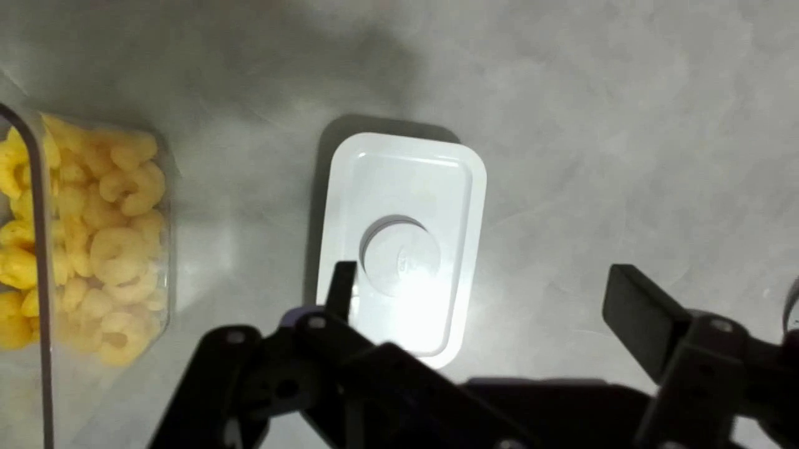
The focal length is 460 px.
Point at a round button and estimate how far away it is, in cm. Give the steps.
Position in the image: (401, 253)
Edges: (364, 269), (437, 246)
Span in pixels = sqrt((437 - 364)^2 + (269 - 246)^2) = 77 px
Real span: about 5.8 cm
Distance = focal length * real span / span in pixels = 460 * 5.8 / 77 = 34.6 cm
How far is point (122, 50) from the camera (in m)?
0.295
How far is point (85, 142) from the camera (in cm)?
25.3
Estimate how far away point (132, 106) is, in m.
0.302
